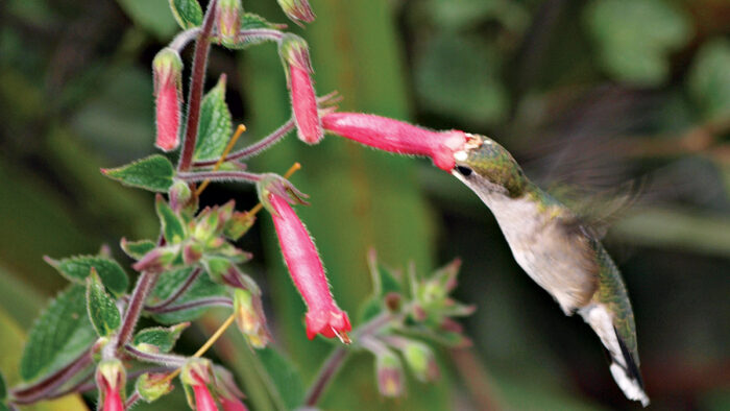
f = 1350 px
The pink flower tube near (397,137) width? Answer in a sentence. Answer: It's about 0.6cm across.
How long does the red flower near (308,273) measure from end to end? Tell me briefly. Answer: Estimated 3.3cm.
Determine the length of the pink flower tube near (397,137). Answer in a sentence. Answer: I'd put the pink flower tube near (397,137) at 3.0cm.
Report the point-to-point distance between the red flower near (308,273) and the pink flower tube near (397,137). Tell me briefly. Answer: approx 3.5cm
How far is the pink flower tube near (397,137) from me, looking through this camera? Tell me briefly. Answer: About 28.2cm from the camera.
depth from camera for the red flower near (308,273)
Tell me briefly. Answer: About 27.1cm.
